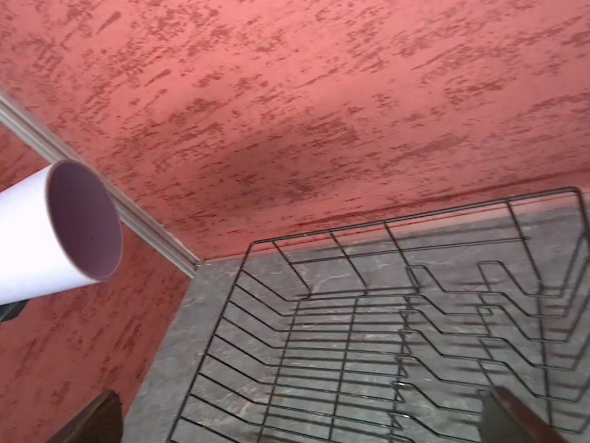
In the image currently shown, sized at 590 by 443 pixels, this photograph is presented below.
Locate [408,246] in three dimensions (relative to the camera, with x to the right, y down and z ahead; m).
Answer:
(0.176, 0.035, 0.587)

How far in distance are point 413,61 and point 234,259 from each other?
57.6cm

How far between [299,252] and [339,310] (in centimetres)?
17.2

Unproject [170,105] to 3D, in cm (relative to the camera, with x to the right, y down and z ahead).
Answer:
(-19.6, -17.2, 57.9)

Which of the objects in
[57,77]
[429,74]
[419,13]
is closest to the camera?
[419,13]

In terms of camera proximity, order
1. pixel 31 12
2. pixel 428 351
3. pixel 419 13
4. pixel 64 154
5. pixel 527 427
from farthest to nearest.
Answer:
pixel 64 154 > pixel 31 12 > pixel 428 351 > pixel 419 13 > pixel 527 427

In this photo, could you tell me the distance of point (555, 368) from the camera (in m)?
0.379

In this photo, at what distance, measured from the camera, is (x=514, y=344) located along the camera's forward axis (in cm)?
41.9

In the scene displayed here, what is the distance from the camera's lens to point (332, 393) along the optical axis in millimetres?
516

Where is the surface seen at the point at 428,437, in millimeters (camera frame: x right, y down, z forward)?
(144, 215, 417)

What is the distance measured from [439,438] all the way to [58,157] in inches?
31.06

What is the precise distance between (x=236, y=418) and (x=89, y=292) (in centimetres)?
44.6

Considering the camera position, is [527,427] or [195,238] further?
[195,238]

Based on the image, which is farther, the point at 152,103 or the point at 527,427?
the point at 152,103

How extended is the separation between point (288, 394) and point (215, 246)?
1.405 ft

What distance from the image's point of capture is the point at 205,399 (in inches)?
25.57

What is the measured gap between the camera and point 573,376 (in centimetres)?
37.2

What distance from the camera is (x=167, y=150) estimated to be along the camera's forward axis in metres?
0.669

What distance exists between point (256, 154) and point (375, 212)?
21.7 centimetres

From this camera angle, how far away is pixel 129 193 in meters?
0.829

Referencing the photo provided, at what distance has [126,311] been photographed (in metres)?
0.845

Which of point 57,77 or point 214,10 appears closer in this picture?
point 214,10

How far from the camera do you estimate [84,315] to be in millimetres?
778
